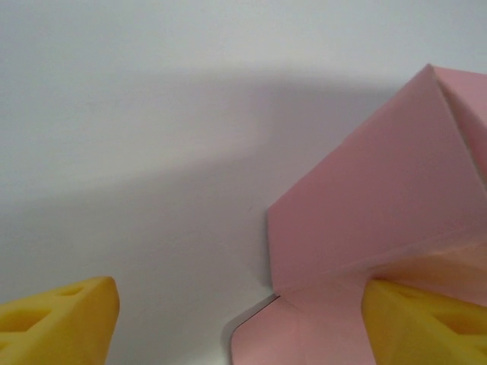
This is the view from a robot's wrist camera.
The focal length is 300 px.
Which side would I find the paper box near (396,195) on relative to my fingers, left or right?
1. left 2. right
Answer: 2
